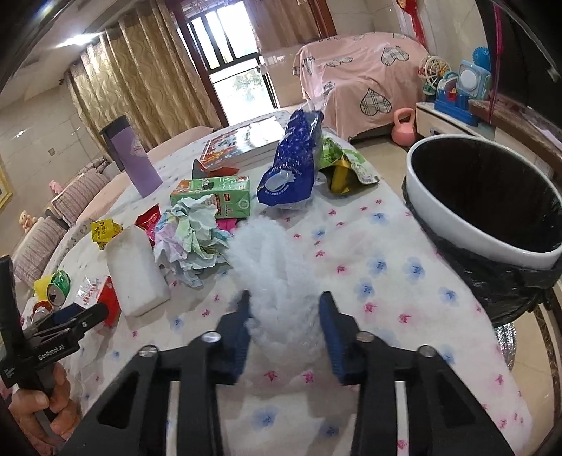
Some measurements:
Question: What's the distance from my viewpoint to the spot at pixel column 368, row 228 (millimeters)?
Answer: Approximately 166 millimeters.

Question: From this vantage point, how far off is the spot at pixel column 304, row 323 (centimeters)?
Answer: Approximately 10.9 centimeters.

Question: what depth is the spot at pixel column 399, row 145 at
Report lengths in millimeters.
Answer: Approximately 1204 millimeters.

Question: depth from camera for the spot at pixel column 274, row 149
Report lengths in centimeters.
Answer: Approximately 31.0 centimeters.

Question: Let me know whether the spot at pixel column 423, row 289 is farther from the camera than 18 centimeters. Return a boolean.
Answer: False

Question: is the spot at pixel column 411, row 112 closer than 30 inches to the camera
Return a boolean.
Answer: False

